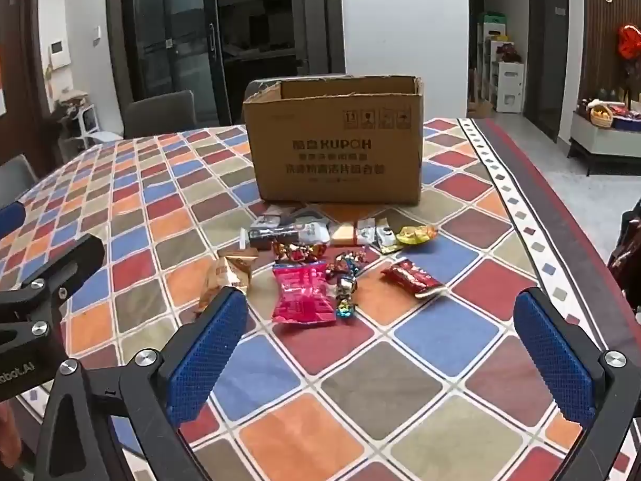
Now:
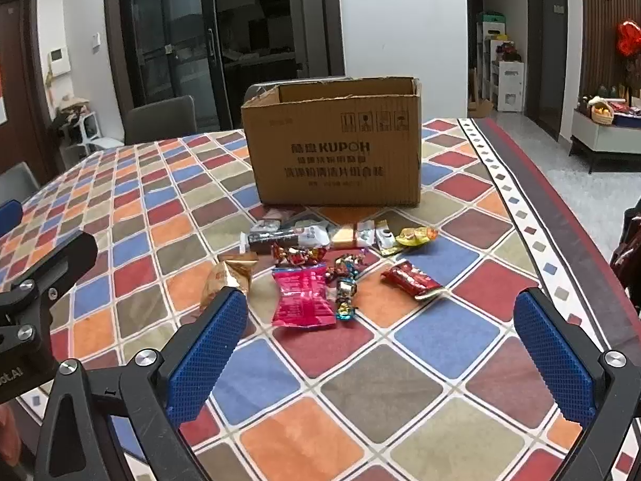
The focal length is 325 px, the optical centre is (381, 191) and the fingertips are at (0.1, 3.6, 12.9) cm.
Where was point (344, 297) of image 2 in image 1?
[345, 294]
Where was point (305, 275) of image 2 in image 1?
[305, 272]
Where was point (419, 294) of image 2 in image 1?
[419, 292]
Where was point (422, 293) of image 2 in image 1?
[422, 291]
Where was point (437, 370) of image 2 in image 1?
[436, 367]
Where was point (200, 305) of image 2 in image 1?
[200, 300]
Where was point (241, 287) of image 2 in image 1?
[241, 283]
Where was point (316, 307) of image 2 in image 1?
[316, 303]
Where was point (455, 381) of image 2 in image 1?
[454, 379]
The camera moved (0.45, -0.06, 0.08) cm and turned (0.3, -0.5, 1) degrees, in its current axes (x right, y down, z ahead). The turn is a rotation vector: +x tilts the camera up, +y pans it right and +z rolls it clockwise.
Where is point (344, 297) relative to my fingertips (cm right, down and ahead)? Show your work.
Same point in image 1: (345, 294)
Lens distortion: small
Corrected for the turn = (345, 294) rotated by (-0.3, 0.5, -1) degrees = (350, 296)
Disparity in x = 350 - 344 = 6 px, too small to triangulate
Estimated depth ~ 28.0 cm
Right of the camera ~ -3.3 cm
Down from the camera ~ 9.5 cm
Offset = (right, down, depth) - fingertips = (-3.3, 9.5, 28.0) - (0.1, 3.6, 12.9) = (-3.4, 5.9, 15.1) cm
If I closed now, would that point be between the fingertips? no
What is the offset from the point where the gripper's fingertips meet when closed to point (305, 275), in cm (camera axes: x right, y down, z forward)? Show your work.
Same point in image 1: (305, 272)
Lens distortion: small
Corrected for the turn = (305, 272) rotated by (-0.3, 0.5, -1) degrees = (309, 275)
Disparity in x = 309 - 305 = 4 px, too small to triangulate
Estimated depth ~ 30.1 cm
Right of the camera ~ -7.3 cm
Down from the camera ~ 8.1 cm
Offset = (right, down, depth) - fingertips = (-7.3, 8.1, 30.1) - (0.1, 3.6, 12.9) = (-7.4, 4.5, 17.2) cm
If I closed now, would that point be between the fingertips? no
